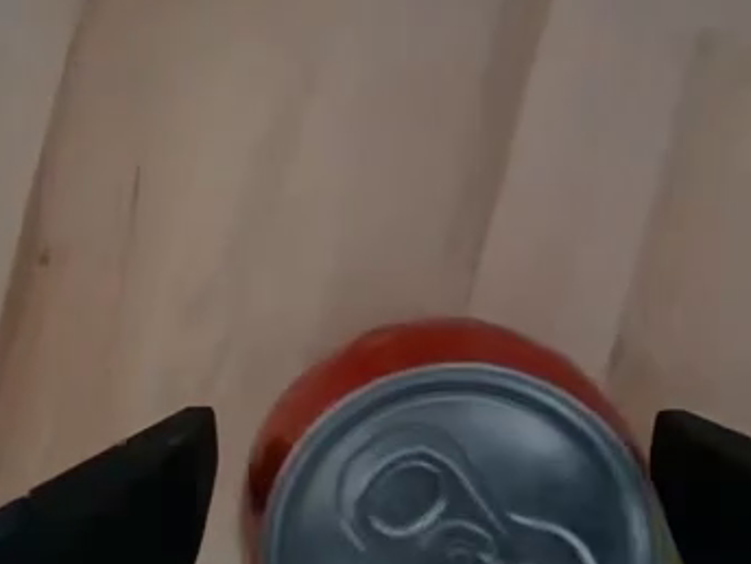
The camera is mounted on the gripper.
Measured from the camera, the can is 10cm away.
